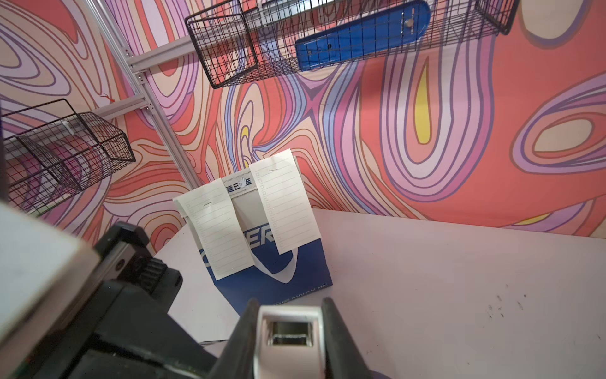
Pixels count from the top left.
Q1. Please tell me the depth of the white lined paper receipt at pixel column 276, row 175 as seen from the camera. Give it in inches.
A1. 13.5 inches

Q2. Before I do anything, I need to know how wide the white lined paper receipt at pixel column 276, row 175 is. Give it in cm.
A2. 7.1 centimeters

